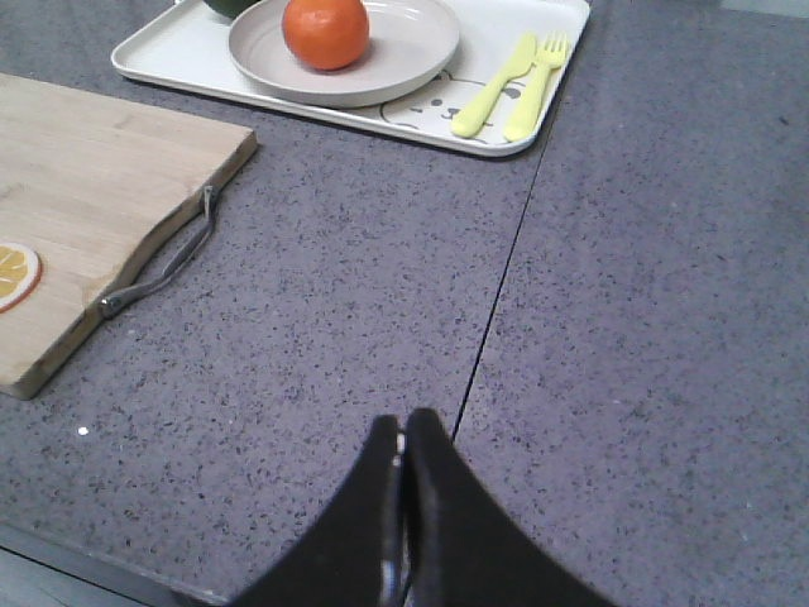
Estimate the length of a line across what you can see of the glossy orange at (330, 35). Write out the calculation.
True size ≈ 6.8 cm
Edge pixels: (285, 35), (368, 35)
Size in the image = 368 - 285 = 83 px
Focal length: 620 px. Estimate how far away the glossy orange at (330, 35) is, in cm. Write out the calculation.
Depth = focal length · true size / size in the image = 620 · 6.8 / 83 = 50.8 cm
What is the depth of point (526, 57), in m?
0.541
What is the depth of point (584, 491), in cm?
28.9
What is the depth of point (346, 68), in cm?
54.4
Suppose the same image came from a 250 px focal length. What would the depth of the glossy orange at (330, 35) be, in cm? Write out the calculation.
Depth = focal length · true size / size in the image = 250 · 6.8 / 83 = 20.5 cm
